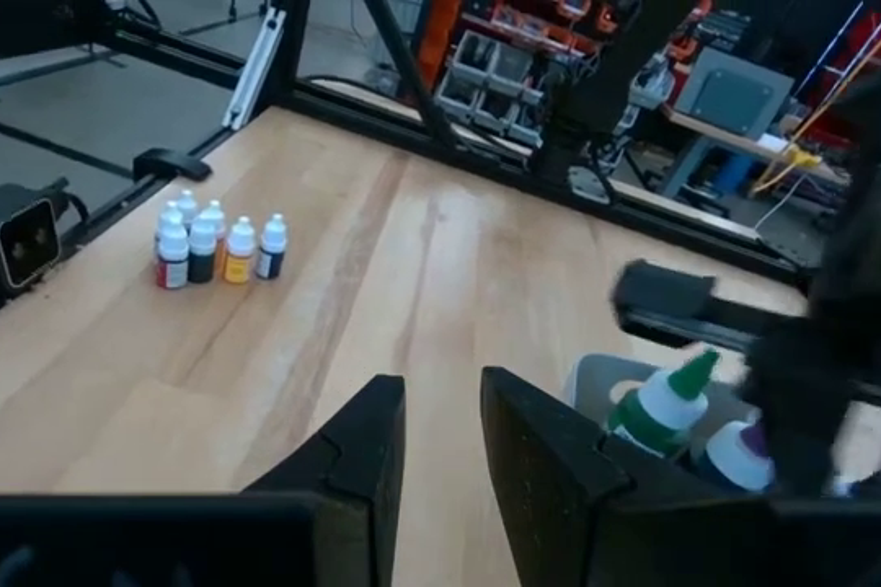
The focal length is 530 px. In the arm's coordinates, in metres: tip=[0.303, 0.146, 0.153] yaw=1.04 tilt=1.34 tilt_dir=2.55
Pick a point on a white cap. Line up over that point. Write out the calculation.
White cap: pixel (276, 230)
Going straight down, the gripper lands: below the picture
Offset right in the picture ≈ -0.066 m
Offset up in the picture ≈ 0.252 m
Picture right, in the arm's axes = (cos(yaw), sin(yaw)) = (cos(1.04), sin(1.04)) = (0.506, 0.862)
Picture up, in the arm's axes = (-sin(yaw), cos(yaw)) = (-0.862, 0.506)
Move = offset right × picture right + offset up × picture up = -0.066 × (0.506, 0.862) + 0.252 × (-0.862, 0.506) = (-0.251, 0.071) m
Goal = tip + move = (0.303, 0.146) + (-0.251, 0.071) = (0.052, 0.217) m
Distance to move = √((-0.251)² + 0.071²) = 0.261 m
Lined up before the move (within 0.02 m)? 0.261 ≥ 0.02, so no
